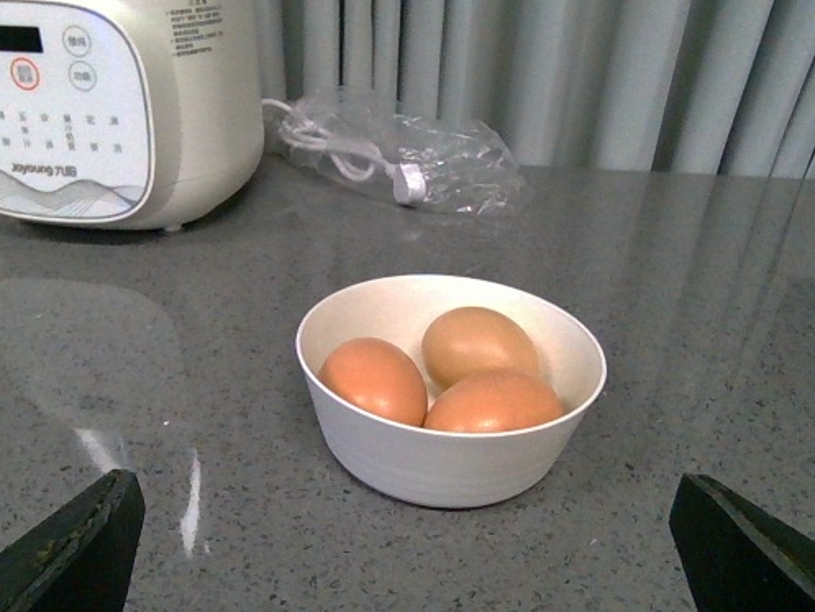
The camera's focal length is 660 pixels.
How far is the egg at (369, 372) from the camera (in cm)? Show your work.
Physical size ≈ 4.3 cm
Endpoints: (330, 353), (426, 401)
Size in pixels = √((426 - 330)² + (401 - 353)²) = 107 px
Distance = focal length × physical size / size in pixels = 660 × 4.3 / 107 = 26.5 cm
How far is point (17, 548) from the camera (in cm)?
7.9
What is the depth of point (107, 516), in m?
0.087
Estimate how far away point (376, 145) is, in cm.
58.1
